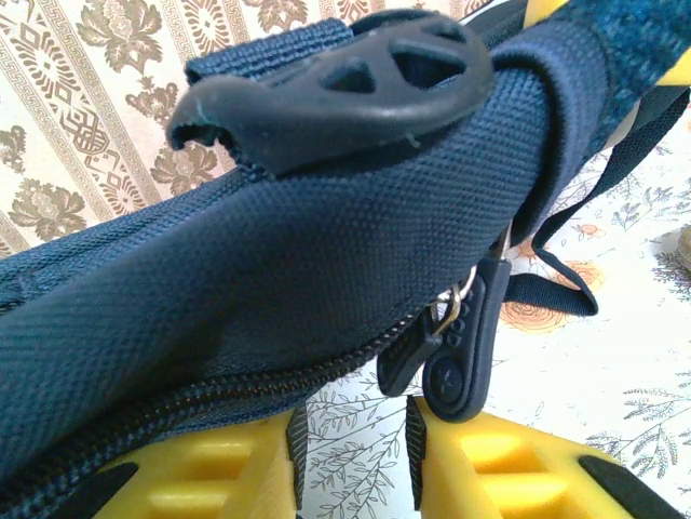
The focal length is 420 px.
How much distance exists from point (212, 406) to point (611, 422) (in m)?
0.197

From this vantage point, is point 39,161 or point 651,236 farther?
point 39,161

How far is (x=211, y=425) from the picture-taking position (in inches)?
2.76

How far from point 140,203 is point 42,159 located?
9.4 centimetres

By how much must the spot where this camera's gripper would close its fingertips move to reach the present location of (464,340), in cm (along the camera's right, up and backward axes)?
(1.9, 2.0, 1.8)

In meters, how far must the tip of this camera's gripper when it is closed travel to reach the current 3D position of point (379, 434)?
0.124

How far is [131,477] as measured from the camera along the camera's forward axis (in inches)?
2.39

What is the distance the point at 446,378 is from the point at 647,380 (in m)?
0.181

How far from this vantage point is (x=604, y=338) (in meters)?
0.224

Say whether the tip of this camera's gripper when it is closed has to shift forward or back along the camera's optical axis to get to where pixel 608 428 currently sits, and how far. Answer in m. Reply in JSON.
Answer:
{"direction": "forward", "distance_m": 0.094}

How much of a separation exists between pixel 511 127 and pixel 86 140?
1.491 feet

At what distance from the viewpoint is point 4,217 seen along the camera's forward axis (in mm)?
414

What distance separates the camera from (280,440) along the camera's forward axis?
0.072m

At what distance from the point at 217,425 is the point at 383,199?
0.160 feet

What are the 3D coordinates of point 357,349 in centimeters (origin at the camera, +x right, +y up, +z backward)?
(0.1, -1.4, -6.7)

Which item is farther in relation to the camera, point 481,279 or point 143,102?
point 143,102

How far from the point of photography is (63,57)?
1.173 feet

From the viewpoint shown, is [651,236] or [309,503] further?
[651,236]

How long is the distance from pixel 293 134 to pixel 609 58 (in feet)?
0.122

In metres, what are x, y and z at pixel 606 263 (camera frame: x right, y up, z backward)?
(0.164, -0.002, -0.266)

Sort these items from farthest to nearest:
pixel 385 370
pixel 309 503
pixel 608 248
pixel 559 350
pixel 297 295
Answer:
1. pixel 608 248
2. pixel 559 350
3. pixel 309 503
4. pixel 385 370
5. pixel 297 295

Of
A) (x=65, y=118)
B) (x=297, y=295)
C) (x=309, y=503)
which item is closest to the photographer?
(x=297, y=295)

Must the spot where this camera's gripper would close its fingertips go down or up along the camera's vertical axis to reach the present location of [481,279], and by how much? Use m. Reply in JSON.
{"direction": "up", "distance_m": 0.031}

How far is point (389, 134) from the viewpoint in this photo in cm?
4.7

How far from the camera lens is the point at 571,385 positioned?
0.680 feet

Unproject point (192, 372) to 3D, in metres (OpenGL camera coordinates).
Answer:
(-0.023, -0.016, -0.060)

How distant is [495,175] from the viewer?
0.052m
